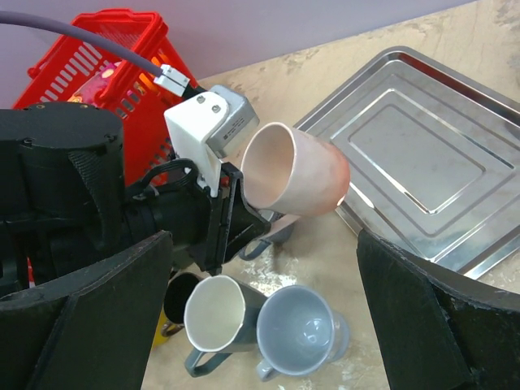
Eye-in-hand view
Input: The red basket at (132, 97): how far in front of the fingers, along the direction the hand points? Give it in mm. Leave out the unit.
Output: 339
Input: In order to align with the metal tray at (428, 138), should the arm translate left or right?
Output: right
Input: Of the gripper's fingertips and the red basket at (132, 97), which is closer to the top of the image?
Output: the red basket at (132, 97)
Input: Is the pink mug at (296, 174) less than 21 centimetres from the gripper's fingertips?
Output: yes
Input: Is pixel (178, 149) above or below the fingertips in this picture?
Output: above
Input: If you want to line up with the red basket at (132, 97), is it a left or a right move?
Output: left
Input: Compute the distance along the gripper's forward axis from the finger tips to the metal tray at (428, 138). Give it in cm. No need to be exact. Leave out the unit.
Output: 27
